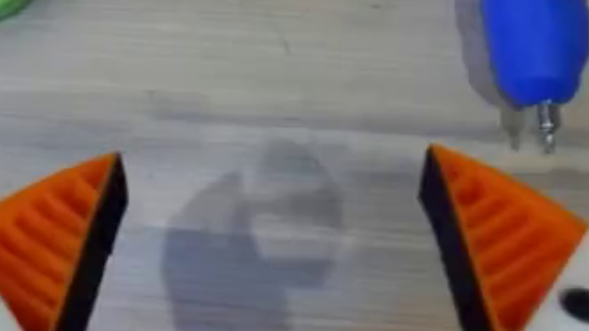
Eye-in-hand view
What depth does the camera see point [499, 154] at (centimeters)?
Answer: approx. 34.1 cm
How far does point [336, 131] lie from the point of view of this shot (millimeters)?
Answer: approx. 340 mm
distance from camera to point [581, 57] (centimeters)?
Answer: approx. 30.3 cm
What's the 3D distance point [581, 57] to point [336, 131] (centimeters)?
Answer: approx. 12.1 cm
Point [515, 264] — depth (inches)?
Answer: approx. 5.6 in
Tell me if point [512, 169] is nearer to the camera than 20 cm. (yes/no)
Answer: no
